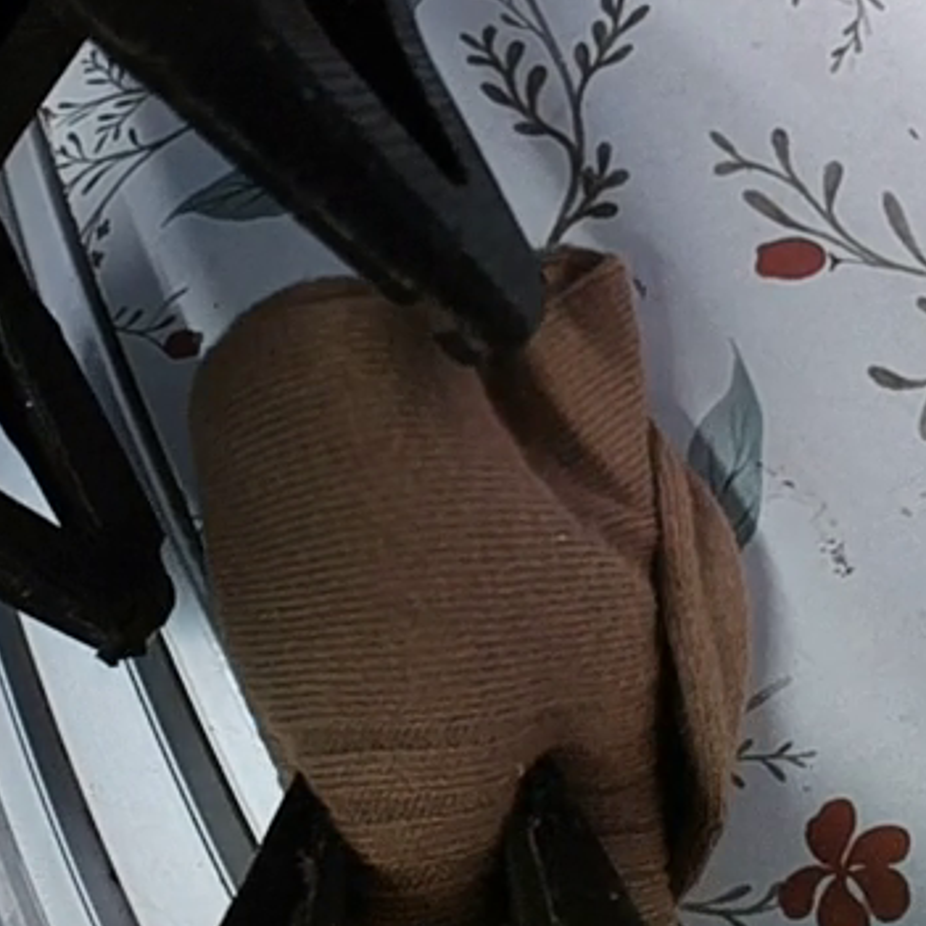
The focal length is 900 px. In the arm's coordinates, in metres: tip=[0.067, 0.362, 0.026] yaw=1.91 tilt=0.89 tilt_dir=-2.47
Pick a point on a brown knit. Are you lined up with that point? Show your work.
Brown knit: at (476, 573)
Where the gripper would land, going straight down: (430, 797)
Error right in the picture ≈ 0.013 m
Error up in the picture ≈ 0.024 m
Picture right, in the arm's axes = (cos(yaw), sin(yaw)) = (cos(1.91), sin(1.91)) = (-0.333, 0.943)
Picture up, in the arm's axes = (-sin(yaw), cos(yaw)) = (-0.943, -0.333)
Move = error right × picture right + error up × picture up = 0.013 × (-0.333, 0.943) + 0.024 × (-0.943, -0.333) = (-0.027, 0.004) m
New position = tip + move = (0.067, 0.362) + (-0.027, 0.004) = (0.040, 0.366) m
Distance to move = √((-0.027)² + 0.004²) = 0.027 m
Lined up (within 0.02 m)? 0.027 ≥ 0.02, so no
